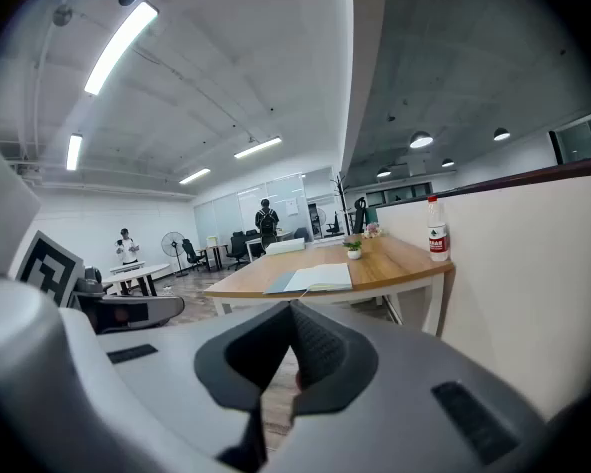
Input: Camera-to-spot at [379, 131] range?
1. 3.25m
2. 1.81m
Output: 1.
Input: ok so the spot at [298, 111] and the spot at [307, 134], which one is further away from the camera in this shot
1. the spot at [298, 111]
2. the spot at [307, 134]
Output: 2.
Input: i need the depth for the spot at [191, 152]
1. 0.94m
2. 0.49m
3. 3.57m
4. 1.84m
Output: 3.
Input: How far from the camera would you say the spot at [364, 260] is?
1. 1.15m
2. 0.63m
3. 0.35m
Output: 2.
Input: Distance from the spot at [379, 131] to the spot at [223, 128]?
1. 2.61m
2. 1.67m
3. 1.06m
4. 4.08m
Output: 4.
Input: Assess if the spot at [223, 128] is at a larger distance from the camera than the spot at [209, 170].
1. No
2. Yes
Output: 1.
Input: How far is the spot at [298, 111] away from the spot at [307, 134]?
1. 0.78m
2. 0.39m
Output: 1.
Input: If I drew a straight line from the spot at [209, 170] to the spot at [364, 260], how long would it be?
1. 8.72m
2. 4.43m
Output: 2.
